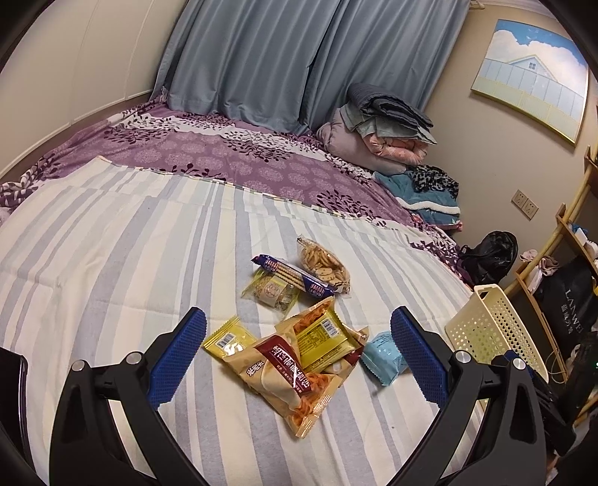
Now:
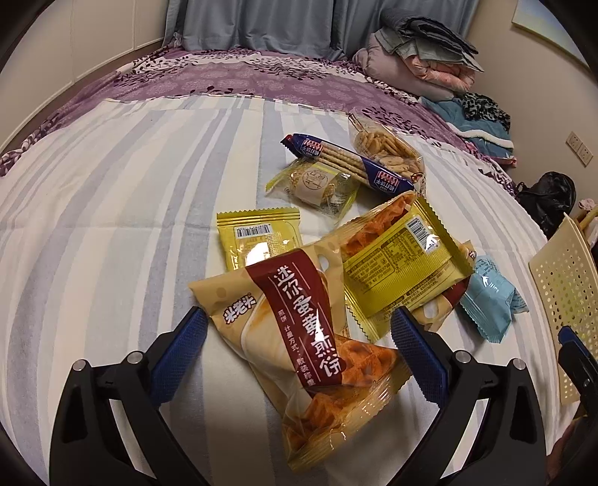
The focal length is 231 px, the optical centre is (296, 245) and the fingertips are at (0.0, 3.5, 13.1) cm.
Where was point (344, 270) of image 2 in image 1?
[288, 344]
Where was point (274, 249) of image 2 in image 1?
[242, 345]
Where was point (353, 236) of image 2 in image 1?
[292, 326]
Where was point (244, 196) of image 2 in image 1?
[228, 298]
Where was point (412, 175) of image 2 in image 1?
[336, 283]
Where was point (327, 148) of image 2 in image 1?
[280, 266]
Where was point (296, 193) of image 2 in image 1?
[260, 298]
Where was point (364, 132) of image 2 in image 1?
[307, 250]
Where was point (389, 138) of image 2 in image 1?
[324, 254]
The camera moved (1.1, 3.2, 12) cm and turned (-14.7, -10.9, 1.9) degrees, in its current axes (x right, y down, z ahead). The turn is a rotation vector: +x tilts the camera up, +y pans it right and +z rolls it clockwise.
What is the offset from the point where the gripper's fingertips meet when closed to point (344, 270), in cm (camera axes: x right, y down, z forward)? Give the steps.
Match in image 1: (288, 344)
Lens distortion: too large to triangulate
Depth: about 13.8 cm
Right of the camera = (x - centre x) * depth / focal length = (344 - 296) * 13.8 / 231 = 2.9 cm
Down from the camera = (y - centre y) * depth / focal length = (270 - 245) * 13.8 / 231 = 1.5 cm
From the fingertips = (right, down, depth) - fingertips = (2.9, 1.5, 13.8) - (0.0, 3.5, 13.1) = (2.9, -2.0, 0.7) cm
Between the fingers? maybe
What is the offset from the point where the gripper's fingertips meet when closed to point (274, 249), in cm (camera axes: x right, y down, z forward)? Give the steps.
Match in image 1: (242, 345)
Lens distortion: too large to triangulate
Depth: about 13.6 cm
Right of the camera = (x - centre x) * depth / focal length = (274 - 296) * 13.6 / 231 = -1.3 cm
Down from the camera = (y - centre y) * depth / focal length = (249 - 245) * 13.6 / 231 = 0.2 cm
From the fingertips = (right, down, depth) - fingertips = (-1.3, 0.2, 13.6) - (0.0, 3.5, 13.1) = (-1.3, -3.3, 0.5) cm
Between the fingers? no
